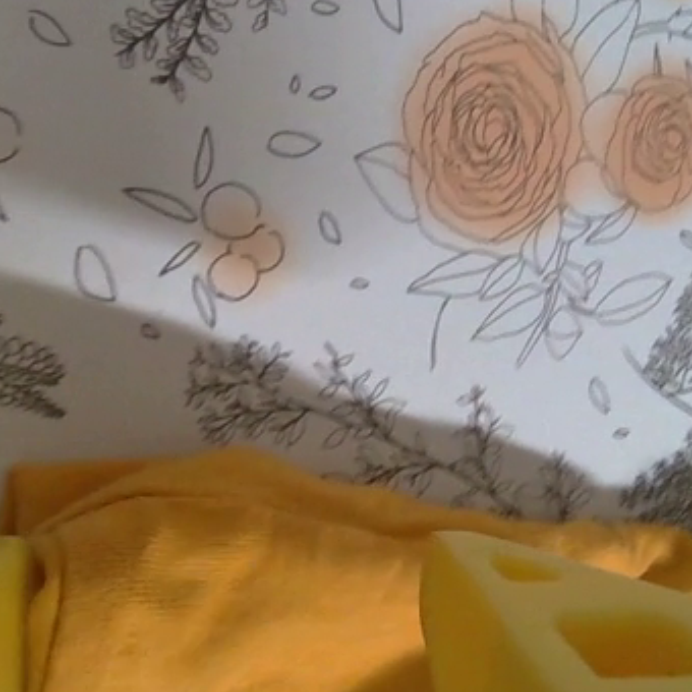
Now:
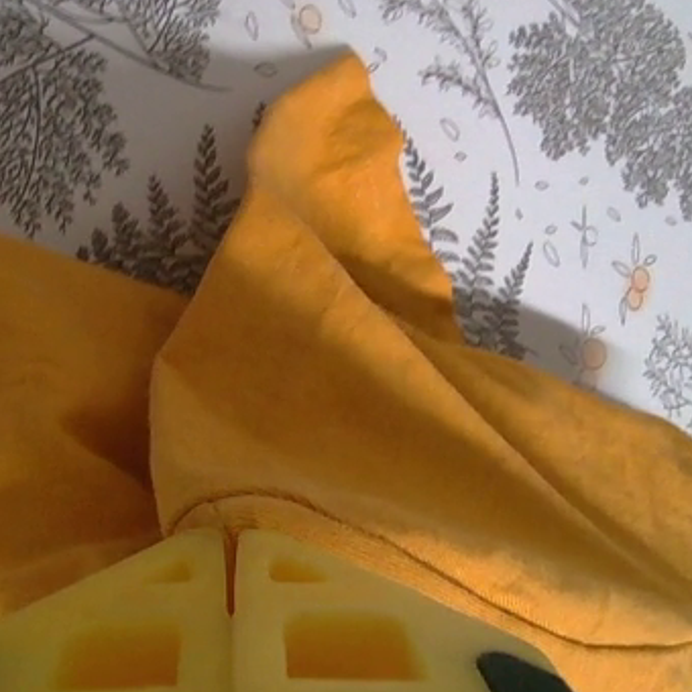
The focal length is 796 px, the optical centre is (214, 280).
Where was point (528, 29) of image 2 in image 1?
[650, 474]
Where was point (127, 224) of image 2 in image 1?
out of view
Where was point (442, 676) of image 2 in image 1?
on the gripper
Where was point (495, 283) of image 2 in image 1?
out of view
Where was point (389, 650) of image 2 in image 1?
on the gripper
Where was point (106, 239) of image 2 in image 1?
out of view
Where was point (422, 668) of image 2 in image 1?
on the gripper
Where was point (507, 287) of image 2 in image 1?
out of view
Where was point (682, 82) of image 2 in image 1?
out of view
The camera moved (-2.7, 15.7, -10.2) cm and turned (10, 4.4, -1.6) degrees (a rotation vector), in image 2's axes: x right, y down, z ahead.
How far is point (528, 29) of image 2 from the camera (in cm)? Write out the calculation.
In image 1: (650, 474)
Lens distortion: small
Without the rotation = (650, 474) rotated by (-10, -4.4, 1.6) degrees = (589, 630)
Parallax in y = 630 - 29 = 601 px
Pixels from centre = 630 - 280 = 350 px
Depth = (focal length × move down - pixels from centre × move ahead) / parallax = (796 × 15.7 - 350 × (-10.2)) / 601 = (12497.2 - (-3570)) / 601 = 16067.2 / 601 = 26.7 cm
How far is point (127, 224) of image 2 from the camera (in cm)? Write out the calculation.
In image 1: out of view, so can't triangulate
Estimated depth ≈ 20.0 cm
